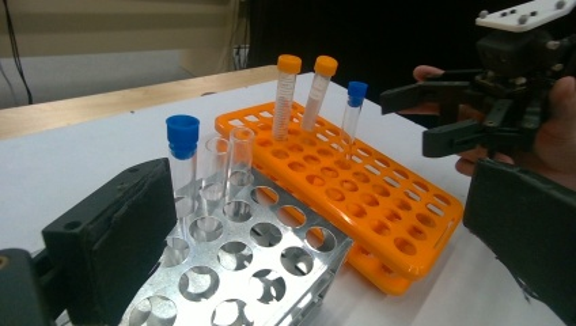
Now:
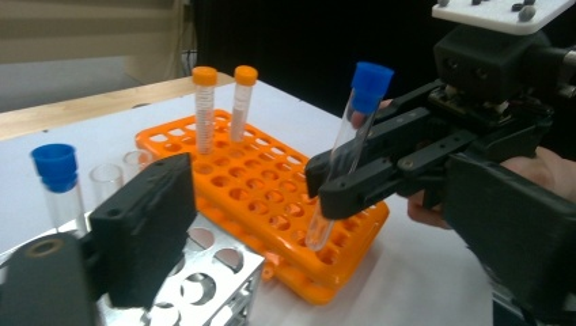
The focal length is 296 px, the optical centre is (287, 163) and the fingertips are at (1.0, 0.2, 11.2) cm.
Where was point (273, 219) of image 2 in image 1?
[350, 206]
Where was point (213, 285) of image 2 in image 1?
[309, 260]
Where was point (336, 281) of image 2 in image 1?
[415, 272]
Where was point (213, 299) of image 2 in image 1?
[311, 273]
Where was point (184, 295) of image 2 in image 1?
[283, 264]
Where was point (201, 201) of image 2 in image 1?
[281, 183]
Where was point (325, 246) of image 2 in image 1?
[403, 237]
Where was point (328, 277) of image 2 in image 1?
[407, 267]
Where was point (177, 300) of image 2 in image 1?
[279, 269]
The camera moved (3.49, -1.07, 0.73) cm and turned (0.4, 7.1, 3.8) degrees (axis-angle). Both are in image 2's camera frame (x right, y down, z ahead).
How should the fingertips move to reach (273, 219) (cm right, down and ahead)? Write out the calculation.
In image 1: (350, 206)
Lens distortion: small
With the camera's turn undone = (350, 206) rotated by (-0.4, -7.1, -3.8) degrees = (315, 204)
Parallax in x = 315 - 273 = 42 px
Pixels from centre = 315 - 287 = 28 px
Depth = (focal length * move right - pixels from centre * move ahead) / parallax = (296 * 3.49 - 28 * 0.73) / 42 = (1033.04 - 20.44) / 42 = 1012.6 / 42 = 24.1 cm
Right of the camera = (x - centre x) * depth / focal length = (273 - 287) * 24.1 / 296 = -1.1 cm
Down from the camera = (y - centre y) * depth / focal length = (219 - 163) * 24.1 / 296 = 4.6 cm
Offset = (right, down, depth) - fingertips = (-1.1, 4.6, 24.1) - (1.0, 0.2, 11.2) = (-2.1, 4.4, 12.9) cm
If I closed now, would that point be between the fingertips? no
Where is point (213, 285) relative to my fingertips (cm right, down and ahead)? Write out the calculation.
In image 1: (309, 260)
Lens distortion: small
With the camera's turn undone = (309, 260) rotated by (-0.4, -7.1, -3.8) degrees = (279, 262)
Parallax in x = 279 - 213 = 66 px
Pixels from centre = 279 - 287 = -8 px
Depth = (focal length * move right - pixels from centre * move ahead) / parallax = (296 * 3.49 - (-8) * 0.73) / 66 = (1033.04 - (-5.84)) / 66 = 1038.88 / 66 = 15.7 cm
Right of the camera = (x - centre x) * depth / focal length = (213 - 287) * 15.7 / 296 = -3.9 cm
Down from the camera = (y - centre y) * depth / focal length = (285 - 163) * 15.7 / 296 = 6.5 cm
Offset = (right, down, depth) - fingertips = (-3.9, 6.5, 15.7) - (1.0, 0.2, 11.2) = (-4.9, 6.3, 4.5) cm
If I closed now, would that point be between the fingertips? no
